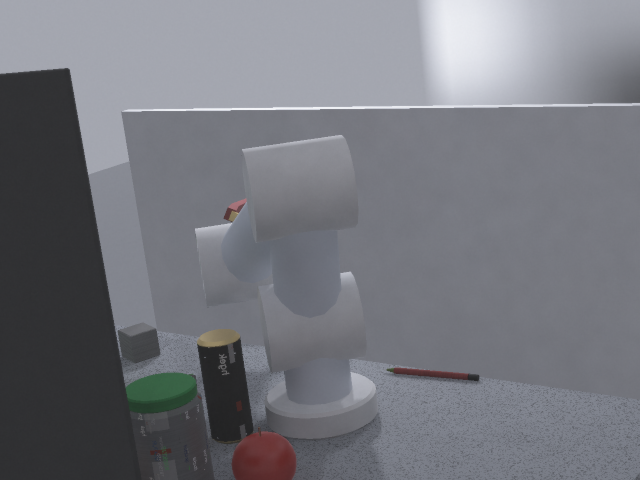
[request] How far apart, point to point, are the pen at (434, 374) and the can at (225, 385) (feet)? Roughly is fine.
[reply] 1 foot
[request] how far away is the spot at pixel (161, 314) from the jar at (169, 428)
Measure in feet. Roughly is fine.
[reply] 4 feet
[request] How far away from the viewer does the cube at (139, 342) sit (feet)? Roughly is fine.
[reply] 6 feet
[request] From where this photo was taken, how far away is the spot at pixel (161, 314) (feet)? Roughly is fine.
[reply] 8 feet
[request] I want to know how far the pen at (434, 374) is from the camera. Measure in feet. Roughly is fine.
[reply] 5 feet
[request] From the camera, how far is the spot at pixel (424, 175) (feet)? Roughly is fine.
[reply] 6 feet
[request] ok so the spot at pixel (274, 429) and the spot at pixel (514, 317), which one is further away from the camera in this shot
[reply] the spot at pixel (514, 317)
